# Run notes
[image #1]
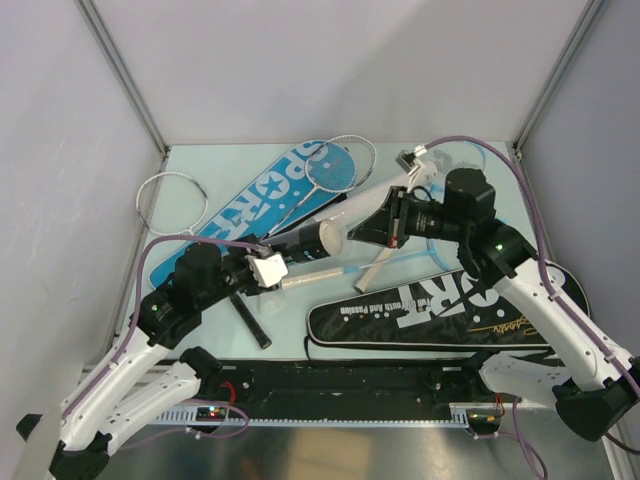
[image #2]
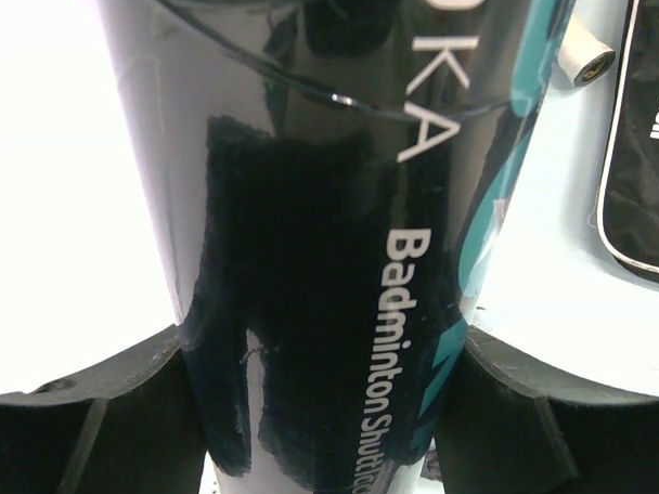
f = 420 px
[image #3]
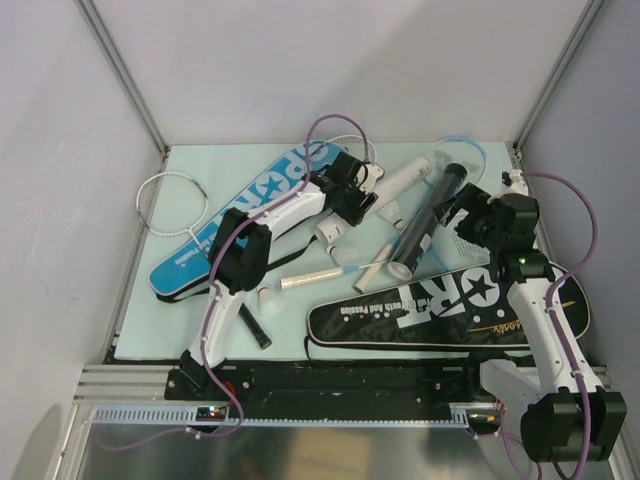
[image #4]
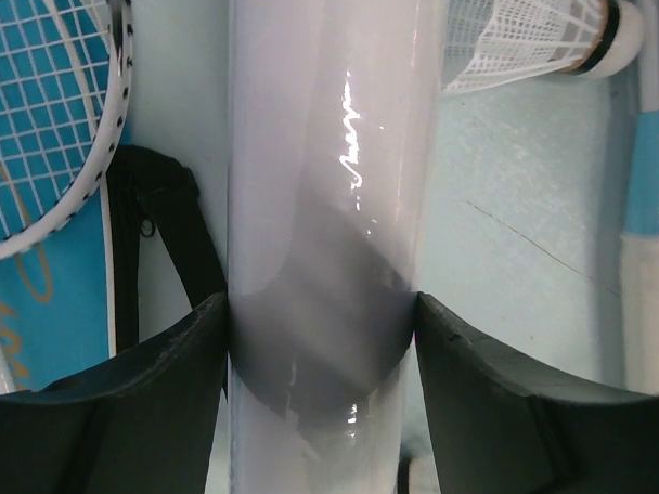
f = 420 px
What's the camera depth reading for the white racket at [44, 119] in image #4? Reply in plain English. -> The scene depth at the white racket at [44, 119] in image #4 is 16.2 cm.
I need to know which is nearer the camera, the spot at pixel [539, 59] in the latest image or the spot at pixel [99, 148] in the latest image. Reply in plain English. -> When the spot at pixel [539, 59] in the latest image and the spot at pixel [99, 148] in the latest image are compared by distance to the camera, the closer is the spot at pixel [539, 59] in the latest image.
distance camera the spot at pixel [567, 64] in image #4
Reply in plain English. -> The distance from the camera to the spot at pixel [567, 64] in image #4 is 14.8 cm.
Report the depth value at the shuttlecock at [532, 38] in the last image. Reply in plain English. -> The shuttlecock at [532, 38] in the last image is at a depth of 13.0 cm.
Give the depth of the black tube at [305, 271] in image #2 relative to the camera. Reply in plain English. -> The camera sees the black tube at [305, 271] in image #2 at a depth of 6.3 cm.
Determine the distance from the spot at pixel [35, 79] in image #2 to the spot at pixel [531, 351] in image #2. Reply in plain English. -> Measured point to point, the spot at pixel [35, 79] in image #2 and the spot at pixel [531, 351] in image #2 are 61.4 cm apart.
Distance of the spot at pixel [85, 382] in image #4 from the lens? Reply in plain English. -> Looking through the camera, the spot at pixel [85, 382] in image #4 is about 7.4 cm away.
